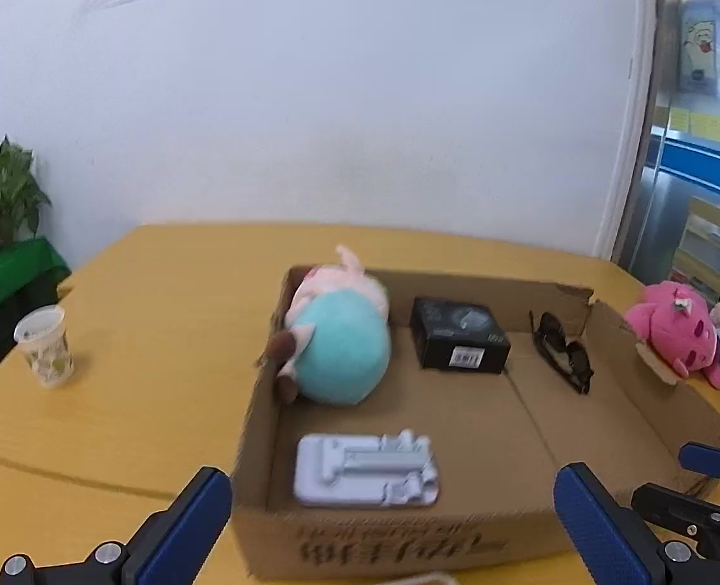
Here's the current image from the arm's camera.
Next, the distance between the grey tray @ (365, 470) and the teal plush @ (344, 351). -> They're about 9.7 centimeters apart.
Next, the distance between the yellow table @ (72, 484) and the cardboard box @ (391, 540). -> They're about 27.9 centimeters apart.
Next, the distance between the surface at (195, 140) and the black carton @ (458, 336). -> They're about 81.0 centimeters apart.
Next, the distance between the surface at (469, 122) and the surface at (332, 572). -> They're about 95.8 centimeters apart.
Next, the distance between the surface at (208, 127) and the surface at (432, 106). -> They're about 53.8 centimeters apart.
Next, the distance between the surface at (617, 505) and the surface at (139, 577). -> They're about 11.0 centimeters apart.
